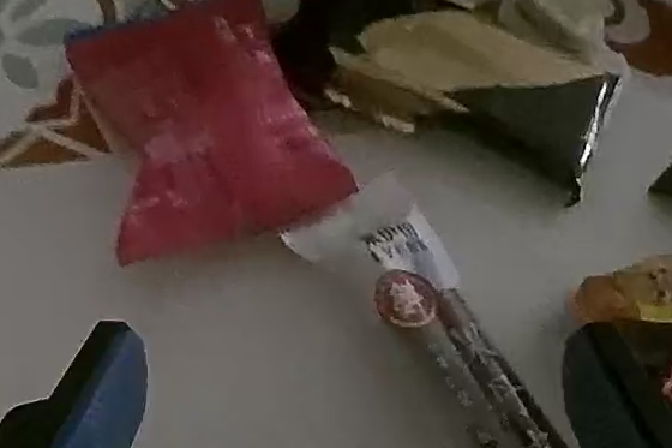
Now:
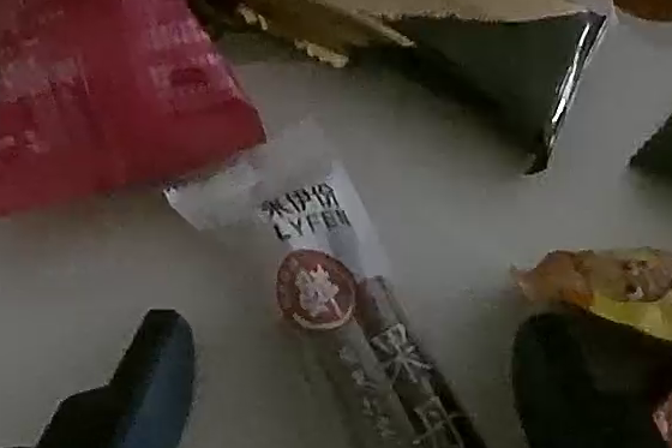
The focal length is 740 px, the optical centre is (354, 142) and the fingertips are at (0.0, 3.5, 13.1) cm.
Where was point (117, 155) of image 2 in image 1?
[242, 207]
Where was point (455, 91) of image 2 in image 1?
[502, 145]
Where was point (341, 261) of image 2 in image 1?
[423, 276]
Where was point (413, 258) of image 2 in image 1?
[478, 275]
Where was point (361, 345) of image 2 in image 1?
[443, 337]
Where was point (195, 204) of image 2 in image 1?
[305, 242]
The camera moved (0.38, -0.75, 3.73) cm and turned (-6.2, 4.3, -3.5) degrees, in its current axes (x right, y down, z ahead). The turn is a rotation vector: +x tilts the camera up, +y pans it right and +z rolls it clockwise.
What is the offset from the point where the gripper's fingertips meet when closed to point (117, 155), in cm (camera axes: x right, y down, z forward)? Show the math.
In image 1: (242, 207)
Lens distortion: too large to triangulate
Depth ≈ 12.4 cm
Right of the camera = (x − centre x) × depth ÷ focal length = (117 − 354) × 12.4 ÷ 740 = -4.0 cm
Down from the camera = (y − centre y) × depth ÷ focal length = (155 − 142) × 12.4 ÷ 740 = 0.2 cm
Offset = (right, down, depth) − fingertips = (-4.0, 0.2, 12.4) − (0.0, 3.5, 13.1) = (-4.0, -3.3, -0.7) cm
If I closed now, would that point be between the fingertips? no
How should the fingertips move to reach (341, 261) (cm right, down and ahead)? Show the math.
In image 1: (423, 276)
Lens distortion: small
Corrected for the turn = (423, 276) rotated by (6.2, -4.3, 3.5) degrees = (361, 196)
Disparity in y = 196 − 261 = -65 px
Pixels from centre = 196 − 142 = 54 px
Depth = (focal length × move down − pixels from centre × move ahead) ÷ disparity = (740 × (-0.75) − 54 × 3.73) ÷ (-65) = (-555 − 201.42) ÷ (-65) = -756.42 ÷ (-65) = 11.6 cm
Right of the camera = (x − centre x) × depth ÷ focal length = (341 − 354) × 11.6 ÷ 740 = -0.2 cm
Down from the camera = (y − centre y) × depth ÷ focal length = (261 − 142) × 11.6 ÷ 740 = 1.9 cm
Offset = (right, down, depth) − fingertips = (-0.2, 1.9, 11.6) − (0.0, 3.5, 13.1) = (-0.2, -1.6, -1.5) cm
If I closed now, would that point be between the fingertips? no
